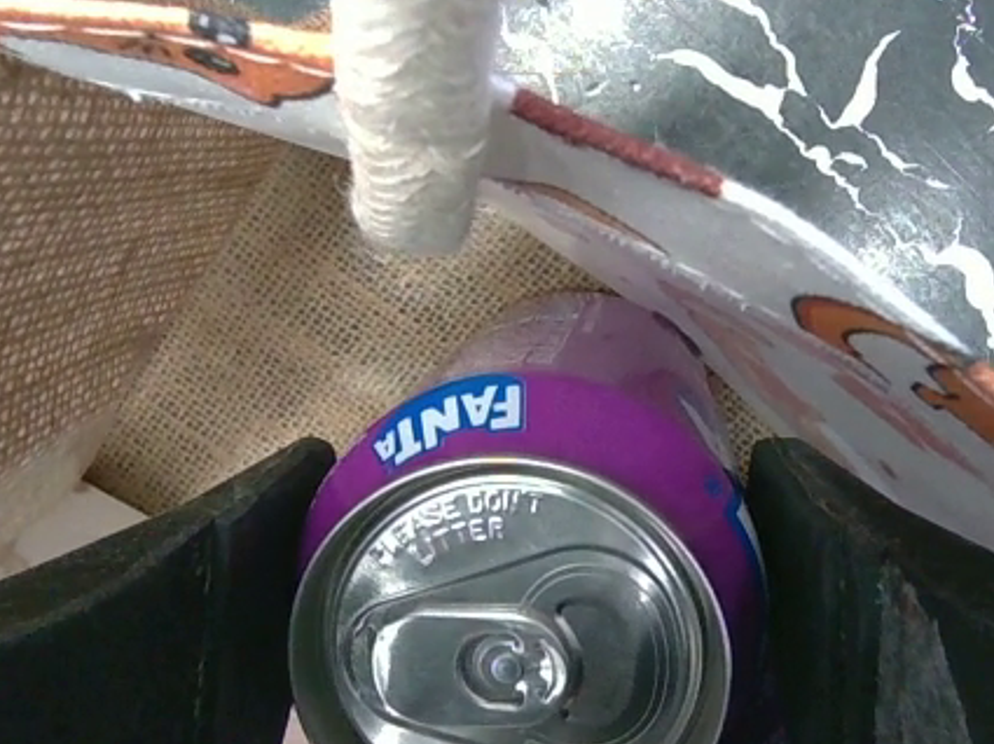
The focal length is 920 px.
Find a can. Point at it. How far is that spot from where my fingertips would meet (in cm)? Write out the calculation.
Where the fingertips would meet: pixel (543, 456), depth ≈ 14.9 cm
Can: pixel (527, 623), depth ≈ 10.5 cm
Forward = object depth − fingertip depth = 10.5 − 14.9 = -4.4 cm
Right of the fingertips ≈ 0.0 cm
Down from the fingertips ≈ 1.4 cm
Straight-line distance = √(forward² + right² + down²) = √((-4.4)² + 0.0² + 1.4²) = 4.6 cm
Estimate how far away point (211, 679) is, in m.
0.10
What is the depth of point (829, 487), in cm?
11.8
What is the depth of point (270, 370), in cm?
21.9
